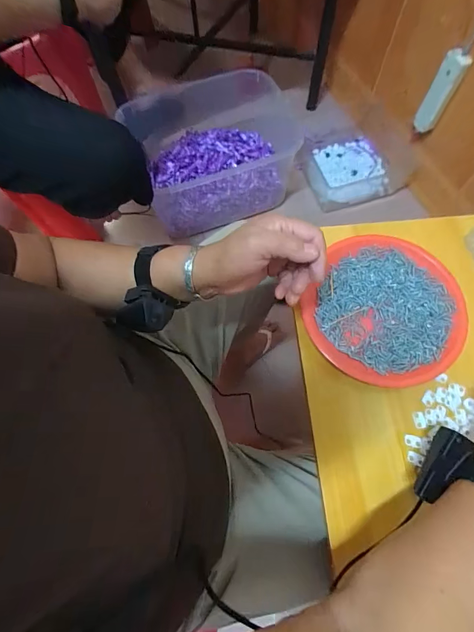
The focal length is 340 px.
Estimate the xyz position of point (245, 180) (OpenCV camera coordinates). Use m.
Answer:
(0.026, -0.413, 1.027)

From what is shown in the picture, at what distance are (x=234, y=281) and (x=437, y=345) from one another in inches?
10.51

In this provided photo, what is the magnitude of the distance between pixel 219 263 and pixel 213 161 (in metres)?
0.80

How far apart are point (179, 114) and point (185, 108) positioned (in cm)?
3.6

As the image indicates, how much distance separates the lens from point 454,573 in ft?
0.78

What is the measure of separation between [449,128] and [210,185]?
2.232ft

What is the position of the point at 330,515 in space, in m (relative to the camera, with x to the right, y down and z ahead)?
(0.101, 0.215, 0.368)

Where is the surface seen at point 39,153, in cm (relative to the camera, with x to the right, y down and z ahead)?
(-34.6, -28.6, 59.6)

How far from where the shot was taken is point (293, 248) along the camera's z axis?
0.29m

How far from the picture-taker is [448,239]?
0.48m

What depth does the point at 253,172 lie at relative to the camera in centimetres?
102.2

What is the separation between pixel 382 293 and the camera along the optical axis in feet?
1.43

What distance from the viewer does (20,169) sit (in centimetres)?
60.0

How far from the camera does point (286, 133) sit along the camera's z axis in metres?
1.33

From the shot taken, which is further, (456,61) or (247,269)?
(456,61)

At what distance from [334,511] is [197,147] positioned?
985 mm

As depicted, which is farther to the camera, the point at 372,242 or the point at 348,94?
the point at 348,94

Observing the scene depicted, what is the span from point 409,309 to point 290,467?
259 mm

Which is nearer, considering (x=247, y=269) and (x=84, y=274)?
(x=247, y=269)

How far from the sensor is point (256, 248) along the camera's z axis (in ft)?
0.94

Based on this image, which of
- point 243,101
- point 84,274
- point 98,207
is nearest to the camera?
point 84,274

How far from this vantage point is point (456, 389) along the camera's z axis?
0.40 metres

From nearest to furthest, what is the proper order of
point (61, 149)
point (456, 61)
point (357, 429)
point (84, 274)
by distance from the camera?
point (84, 274)
point (357, 429)
point (61, 149)
point (456, 61)
